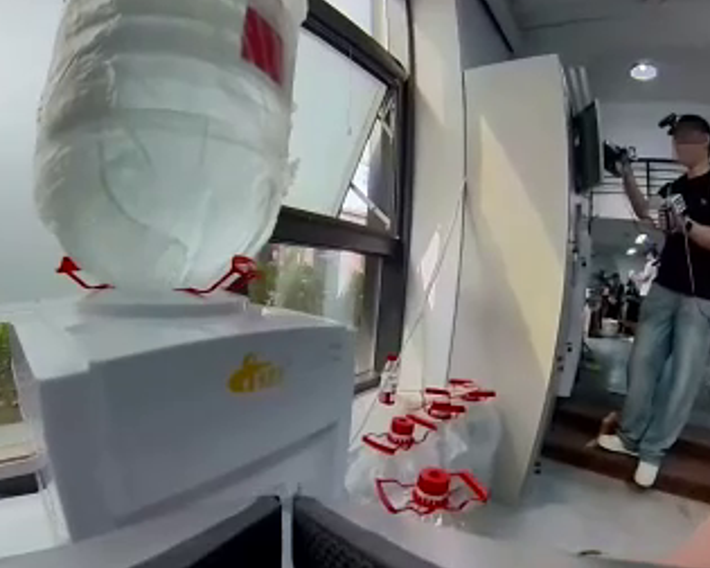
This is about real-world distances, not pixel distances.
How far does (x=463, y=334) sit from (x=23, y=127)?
64.06 inches

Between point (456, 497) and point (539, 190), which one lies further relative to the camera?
point (539, 190)

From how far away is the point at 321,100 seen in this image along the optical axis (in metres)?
1.28

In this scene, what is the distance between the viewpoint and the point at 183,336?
0.20 m

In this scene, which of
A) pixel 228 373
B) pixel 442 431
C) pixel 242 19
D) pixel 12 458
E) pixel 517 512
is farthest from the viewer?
pixel 517 512

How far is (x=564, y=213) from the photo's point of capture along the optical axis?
49.42 inches

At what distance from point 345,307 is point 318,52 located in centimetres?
109.1

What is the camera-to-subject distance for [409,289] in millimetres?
1644

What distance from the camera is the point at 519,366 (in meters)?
1.34

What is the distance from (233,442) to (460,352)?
4.562 ft

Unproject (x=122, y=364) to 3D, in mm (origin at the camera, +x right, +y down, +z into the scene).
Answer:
(-126, 42, 155)

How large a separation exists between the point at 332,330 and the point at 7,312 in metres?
0.74

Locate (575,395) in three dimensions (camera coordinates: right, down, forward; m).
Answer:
(1.587, 0.734, 2.206)

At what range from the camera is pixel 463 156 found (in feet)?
4.91

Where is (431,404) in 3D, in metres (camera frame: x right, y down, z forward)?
(0.269, 0.402, 1.122)

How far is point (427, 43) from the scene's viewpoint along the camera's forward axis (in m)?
1.58

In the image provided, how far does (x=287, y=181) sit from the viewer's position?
1.116 feet

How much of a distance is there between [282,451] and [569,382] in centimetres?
225.0

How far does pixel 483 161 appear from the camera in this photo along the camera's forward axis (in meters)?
1.45

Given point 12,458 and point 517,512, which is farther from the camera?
point 517,512

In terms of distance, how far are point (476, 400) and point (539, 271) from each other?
551 mm

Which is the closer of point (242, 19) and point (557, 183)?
point (242, 19)

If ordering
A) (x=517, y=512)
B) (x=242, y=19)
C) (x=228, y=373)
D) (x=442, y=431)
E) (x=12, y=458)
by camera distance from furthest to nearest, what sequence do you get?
(x=517, y=512) → (x=442, y=431) → (x=12, y=458) → (x=242, y=19) → (x=228, y=373)
